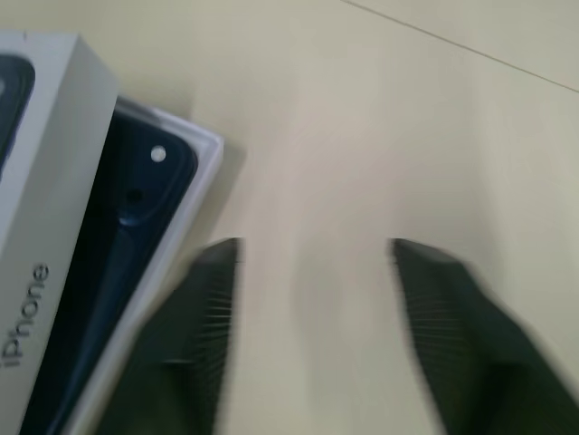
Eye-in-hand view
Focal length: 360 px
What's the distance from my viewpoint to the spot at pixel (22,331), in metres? Roughly 0.103 metres.
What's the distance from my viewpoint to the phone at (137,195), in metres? Roughly 0.144 metres.
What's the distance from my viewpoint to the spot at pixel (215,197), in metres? Roughly 0.162 metres.
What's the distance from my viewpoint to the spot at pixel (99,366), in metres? Roughly 0.130 metres.
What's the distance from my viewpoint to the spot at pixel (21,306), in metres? Roughly 0.102 metres.
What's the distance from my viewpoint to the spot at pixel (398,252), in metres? Roughly 0.098 metres.
